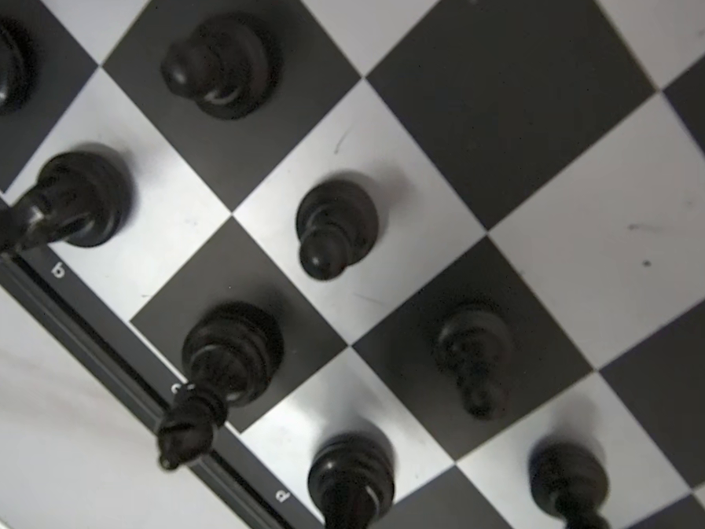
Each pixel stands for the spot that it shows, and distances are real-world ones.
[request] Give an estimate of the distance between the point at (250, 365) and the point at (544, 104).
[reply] Around 2.9 inches.
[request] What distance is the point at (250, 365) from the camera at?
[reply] It's about 4.2 inches away.
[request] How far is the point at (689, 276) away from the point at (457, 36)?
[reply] Roughly 2.4 inches in a straight line.
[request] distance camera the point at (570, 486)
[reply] Looks like 4.3 inches.
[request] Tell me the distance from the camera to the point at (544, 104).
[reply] Looks like 3.8 inches.
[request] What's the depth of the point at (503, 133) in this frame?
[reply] Roughly 3.8 inches.
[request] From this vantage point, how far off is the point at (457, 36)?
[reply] Approximately 3.7 inches.
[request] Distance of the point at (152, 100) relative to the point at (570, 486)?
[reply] They're about 4.3 inches apart.
